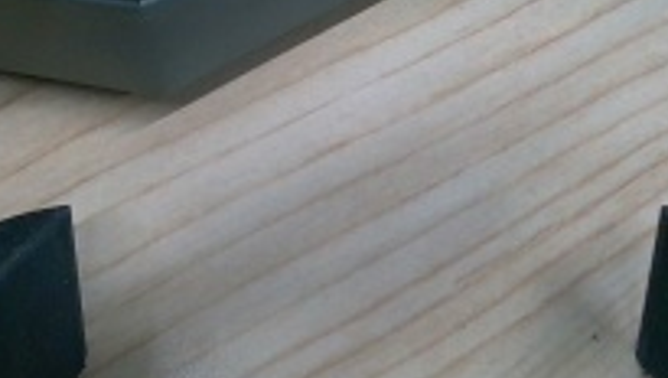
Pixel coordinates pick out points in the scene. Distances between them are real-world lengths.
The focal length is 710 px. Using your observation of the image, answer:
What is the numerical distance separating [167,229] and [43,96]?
0.047 metres

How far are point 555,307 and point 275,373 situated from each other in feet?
0.175

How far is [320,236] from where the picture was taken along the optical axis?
0.140m

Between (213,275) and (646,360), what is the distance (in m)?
0.075

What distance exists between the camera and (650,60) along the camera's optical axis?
0.170 metres

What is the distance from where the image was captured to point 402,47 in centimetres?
16.9

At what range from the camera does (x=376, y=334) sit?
13.0 centimetres

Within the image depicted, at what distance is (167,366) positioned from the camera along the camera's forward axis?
12.4 cm

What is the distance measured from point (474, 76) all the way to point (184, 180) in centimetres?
7.0

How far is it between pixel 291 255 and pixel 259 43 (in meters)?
0.046

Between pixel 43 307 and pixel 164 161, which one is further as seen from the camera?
pixel 164 161

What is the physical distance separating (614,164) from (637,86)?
2.4cm

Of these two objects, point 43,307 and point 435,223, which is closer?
point 43,307

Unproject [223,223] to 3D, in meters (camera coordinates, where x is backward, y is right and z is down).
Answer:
(-0.141, -0.023, 0.007)

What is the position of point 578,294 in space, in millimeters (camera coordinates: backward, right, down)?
(-136, 46, 20)

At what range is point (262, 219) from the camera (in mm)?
142

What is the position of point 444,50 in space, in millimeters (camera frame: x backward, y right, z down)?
(-169, 26, -32)

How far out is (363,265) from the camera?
0.137m

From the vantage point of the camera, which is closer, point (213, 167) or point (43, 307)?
point (43, 307)

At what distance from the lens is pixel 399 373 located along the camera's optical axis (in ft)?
0.413

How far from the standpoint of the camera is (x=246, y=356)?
4.95 inches
